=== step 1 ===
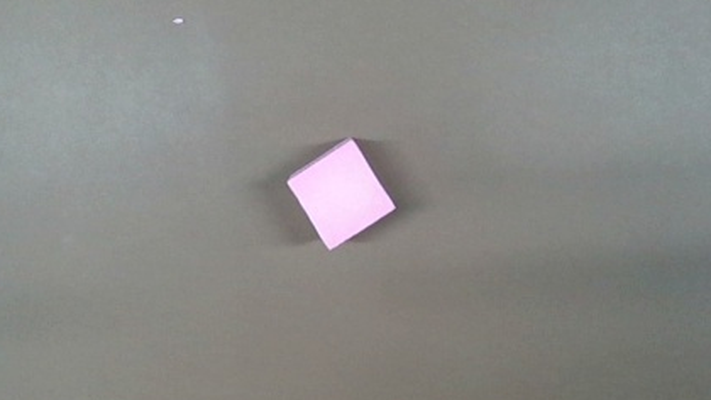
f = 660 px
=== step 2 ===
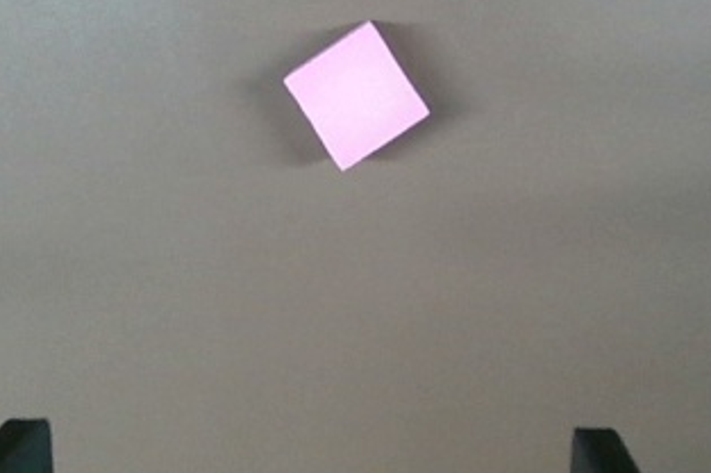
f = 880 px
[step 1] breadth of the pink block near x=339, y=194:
0.060 metres.
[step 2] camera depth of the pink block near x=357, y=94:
0.494 metres.
